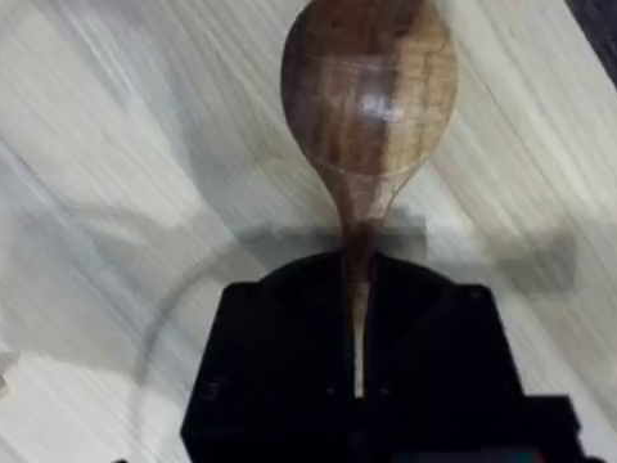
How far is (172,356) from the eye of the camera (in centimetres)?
21.5

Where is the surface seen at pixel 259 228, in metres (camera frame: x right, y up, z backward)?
(-0.021, 0.001, -0.204)

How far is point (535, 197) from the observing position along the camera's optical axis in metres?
0.200

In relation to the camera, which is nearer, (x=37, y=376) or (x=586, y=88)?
(x=586, y=88)

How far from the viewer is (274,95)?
194 millimetres

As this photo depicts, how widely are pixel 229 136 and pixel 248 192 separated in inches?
0.94

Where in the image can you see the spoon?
(366, 95)

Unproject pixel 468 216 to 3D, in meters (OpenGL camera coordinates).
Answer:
(0.070, 0.006, -0.202)

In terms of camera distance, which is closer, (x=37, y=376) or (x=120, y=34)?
(x=120, y=34)

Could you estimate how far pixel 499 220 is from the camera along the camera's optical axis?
20.2cm

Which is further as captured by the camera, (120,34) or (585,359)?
(585,359)

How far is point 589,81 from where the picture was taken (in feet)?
0.625

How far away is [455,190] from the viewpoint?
0.656 ft

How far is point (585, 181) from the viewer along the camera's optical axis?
0.198 meters

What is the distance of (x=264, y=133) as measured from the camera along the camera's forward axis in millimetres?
197

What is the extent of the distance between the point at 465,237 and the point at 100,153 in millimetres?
157

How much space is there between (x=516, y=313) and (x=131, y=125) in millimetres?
185
